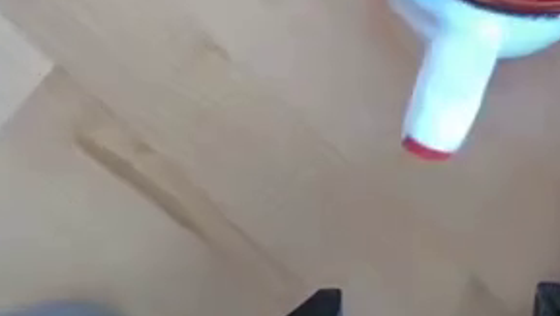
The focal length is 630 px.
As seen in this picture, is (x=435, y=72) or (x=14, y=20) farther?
(x=14, y=20)

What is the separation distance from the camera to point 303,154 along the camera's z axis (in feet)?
0.792

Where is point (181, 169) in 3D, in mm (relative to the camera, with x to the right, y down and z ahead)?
(-36, 5, 249)

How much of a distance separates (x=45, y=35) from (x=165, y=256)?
0.313ft

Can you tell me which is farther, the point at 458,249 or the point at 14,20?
the point at 14,20

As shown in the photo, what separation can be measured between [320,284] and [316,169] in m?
0.044

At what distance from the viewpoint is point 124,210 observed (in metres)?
0.252

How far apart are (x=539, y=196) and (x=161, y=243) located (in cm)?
14.5

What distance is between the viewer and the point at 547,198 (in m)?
0.225

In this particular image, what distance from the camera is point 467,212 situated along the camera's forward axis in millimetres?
230

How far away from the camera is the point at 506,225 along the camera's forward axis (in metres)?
0.227

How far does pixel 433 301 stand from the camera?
231mm

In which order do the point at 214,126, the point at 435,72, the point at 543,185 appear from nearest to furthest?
the point at 435,72 < the point at 543,185 < the point at 214,126

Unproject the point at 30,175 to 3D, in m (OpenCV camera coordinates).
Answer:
(-0.094, 0.007, 0.259)

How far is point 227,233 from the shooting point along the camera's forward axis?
0.245 m

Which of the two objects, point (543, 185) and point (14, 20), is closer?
point (543, 185)

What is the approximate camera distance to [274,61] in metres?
0.245

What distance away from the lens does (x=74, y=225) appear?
0.838 ft

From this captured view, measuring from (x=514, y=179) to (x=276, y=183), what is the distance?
9.0cm

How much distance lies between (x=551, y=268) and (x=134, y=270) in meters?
0.159

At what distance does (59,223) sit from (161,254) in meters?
0.041

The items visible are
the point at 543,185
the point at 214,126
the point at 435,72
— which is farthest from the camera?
the point at 214,126

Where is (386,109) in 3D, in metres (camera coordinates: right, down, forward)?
(0.041, -0.018, 0.237)
